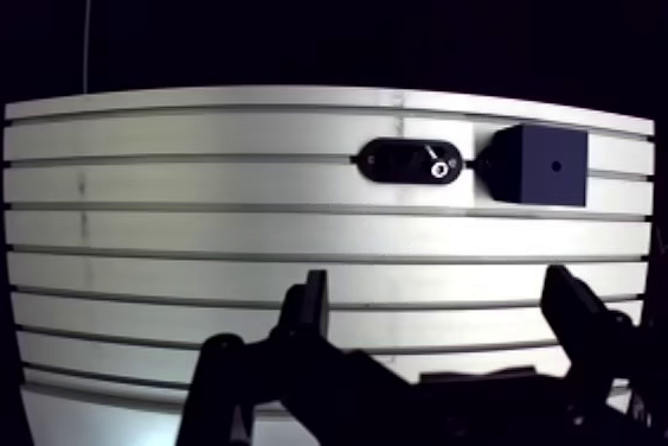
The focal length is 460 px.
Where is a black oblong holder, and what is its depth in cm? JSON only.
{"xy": [397, 161], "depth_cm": 44.6}
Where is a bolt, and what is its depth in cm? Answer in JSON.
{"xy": [441, 172], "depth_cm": 44.9}
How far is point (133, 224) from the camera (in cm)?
44.3
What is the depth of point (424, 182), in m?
0.449
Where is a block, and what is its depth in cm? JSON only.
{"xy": [534, 166], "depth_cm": 39.7}
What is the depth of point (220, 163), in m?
0.444
